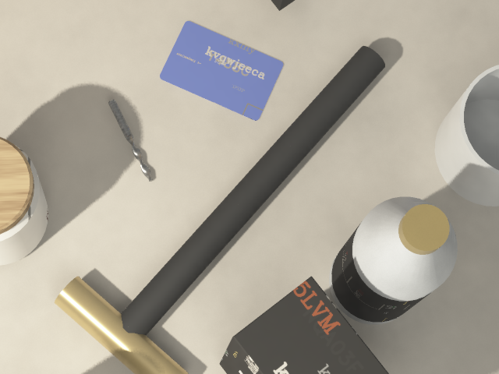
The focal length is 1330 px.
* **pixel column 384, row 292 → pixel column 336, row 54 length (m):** 0.254
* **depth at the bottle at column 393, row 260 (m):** 0.861
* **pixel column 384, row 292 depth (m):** 0.887
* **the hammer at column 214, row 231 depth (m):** 1.000
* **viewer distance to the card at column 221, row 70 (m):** 1.056
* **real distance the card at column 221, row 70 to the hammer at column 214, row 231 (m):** 0.138
